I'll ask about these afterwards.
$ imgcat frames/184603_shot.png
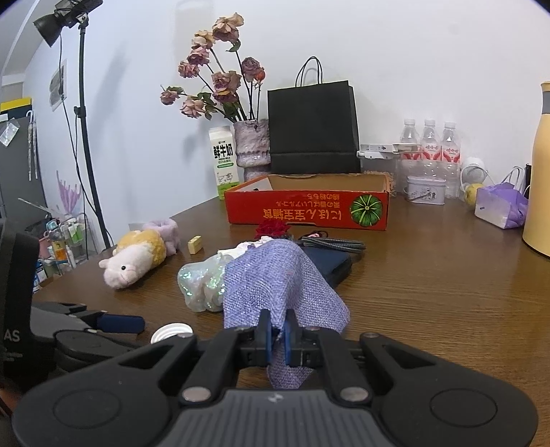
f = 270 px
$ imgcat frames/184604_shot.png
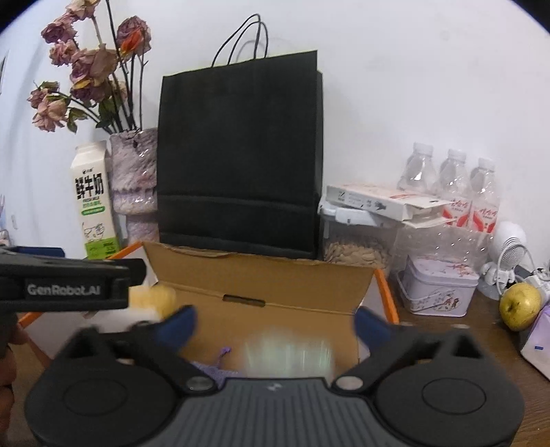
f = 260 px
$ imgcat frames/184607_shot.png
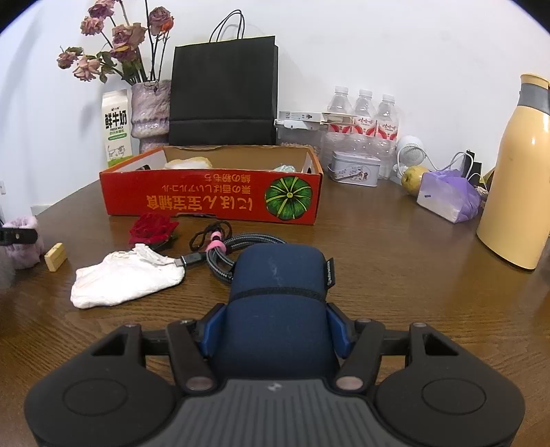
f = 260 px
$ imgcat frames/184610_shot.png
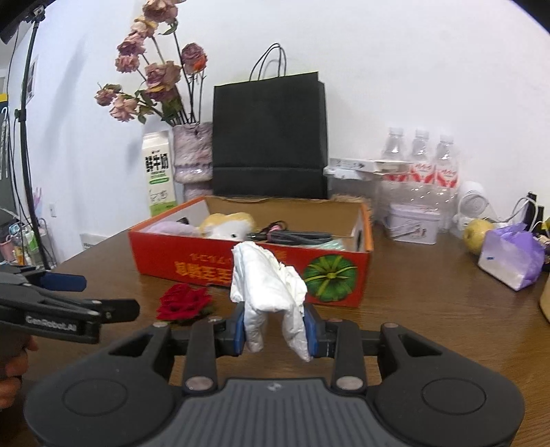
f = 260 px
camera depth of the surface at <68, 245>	119.6 cm
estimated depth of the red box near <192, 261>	31.3 cm
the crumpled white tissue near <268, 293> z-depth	11.3 cm
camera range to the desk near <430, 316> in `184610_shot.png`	24.8 cm
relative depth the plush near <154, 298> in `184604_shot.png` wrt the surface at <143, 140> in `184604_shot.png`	-11.1 cm
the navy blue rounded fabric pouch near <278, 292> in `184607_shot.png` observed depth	12.7 cm
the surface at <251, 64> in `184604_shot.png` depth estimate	27.4 cm
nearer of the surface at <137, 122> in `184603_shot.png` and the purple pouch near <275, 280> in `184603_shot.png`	the purple pouch near <275, 280> in `184603_shot.png`
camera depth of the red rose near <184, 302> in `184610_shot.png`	24.6 cm
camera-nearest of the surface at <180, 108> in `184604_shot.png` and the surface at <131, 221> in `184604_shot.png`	the surface at <180, 108> in `184604_shot.png`
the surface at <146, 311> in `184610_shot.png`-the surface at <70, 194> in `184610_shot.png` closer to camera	the surface at <146, 311> in `184610_shot.png`
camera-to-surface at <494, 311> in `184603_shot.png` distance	20.8 cm
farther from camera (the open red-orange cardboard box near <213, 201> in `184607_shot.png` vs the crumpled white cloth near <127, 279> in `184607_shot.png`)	the open red-orange cardboard box
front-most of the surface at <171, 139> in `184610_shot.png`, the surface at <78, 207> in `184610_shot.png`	the surface at <171, 139> in `184610_shot.png`
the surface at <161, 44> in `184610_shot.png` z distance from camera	57.7 cm
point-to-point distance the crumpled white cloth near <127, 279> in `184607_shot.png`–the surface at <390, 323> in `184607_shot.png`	23.4 cm
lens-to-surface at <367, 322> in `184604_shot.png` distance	11.4 cm
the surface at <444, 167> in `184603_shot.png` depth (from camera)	64.4 cm
